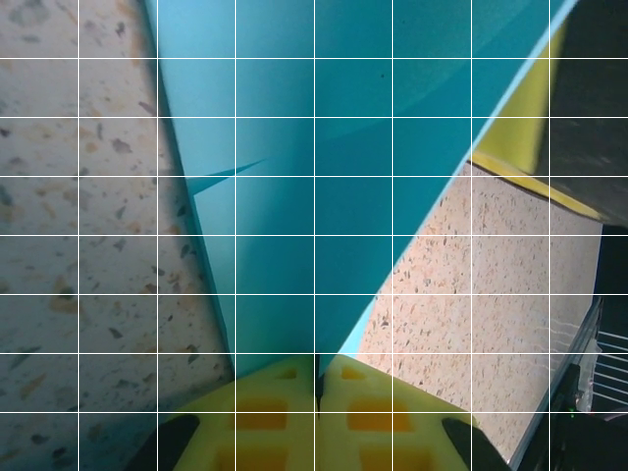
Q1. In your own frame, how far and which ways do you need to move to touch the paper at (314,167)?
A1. 0.1 cm left, 4.8 cm up, 1.3 cm forward

